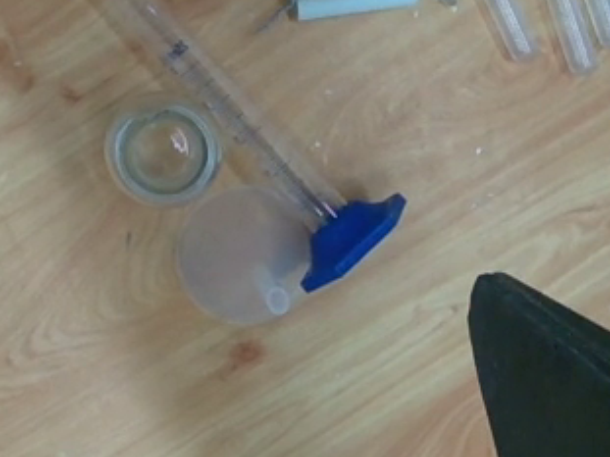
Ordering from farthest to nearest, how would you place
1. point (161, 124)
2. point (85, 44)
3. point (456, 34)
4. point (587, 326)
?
point (456, 34), point (85, 44), point (161, 124), point (587, 326)

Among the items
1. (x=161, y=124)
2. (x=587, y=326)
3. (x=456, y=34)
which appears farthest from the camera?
(x=456, y=34)

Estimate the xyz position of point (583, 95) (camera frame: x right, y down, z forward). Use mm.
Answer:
(131, -64, 410)

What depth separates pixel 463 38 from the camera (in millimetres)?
395

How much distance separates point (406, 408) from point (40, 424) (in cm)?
17.1

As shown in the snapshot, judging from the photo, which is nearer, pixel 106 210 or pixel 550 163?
pixel 106 210

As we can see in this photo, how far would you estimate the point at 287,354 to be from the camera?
398 millimetres

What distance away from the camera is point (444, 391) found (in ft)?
1.36

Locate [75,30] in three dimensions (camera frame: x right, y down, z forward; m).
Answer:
(-0.101, -0.087, 0.361)

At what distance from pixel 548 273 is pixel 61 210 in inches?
9.06

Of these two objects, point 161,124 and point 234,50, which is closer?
point 161,124

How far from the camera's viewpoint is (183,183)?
305mm

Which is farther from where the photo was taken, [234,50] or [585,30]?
[585,30]

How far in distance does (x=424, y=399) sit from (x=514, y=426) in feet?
0.95

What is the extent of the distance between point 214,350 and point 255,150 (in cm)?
9.4

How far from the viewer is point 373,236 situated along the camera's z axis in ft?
1.13

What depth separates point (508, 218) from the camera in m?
0.41

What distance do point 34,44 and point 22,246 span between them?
3.53 inches

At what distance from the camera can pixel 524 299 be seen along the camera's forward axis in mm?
130

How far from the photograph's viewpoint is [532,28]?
40.0 cm

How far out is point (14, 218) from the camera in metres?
0.37

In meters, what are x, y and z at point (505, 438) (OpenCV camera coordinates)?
(0.030, 0.032, 0.134)
